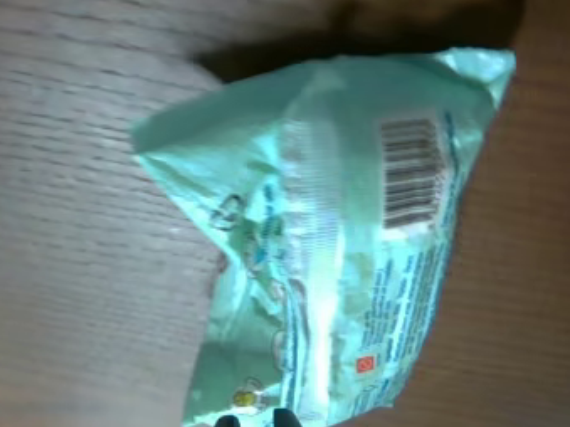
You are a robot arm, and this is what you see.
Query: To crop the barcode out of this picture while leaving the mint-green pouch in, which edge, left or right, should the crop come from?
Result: right
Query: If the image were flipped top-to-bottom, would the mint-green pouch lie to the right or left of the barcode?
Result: left
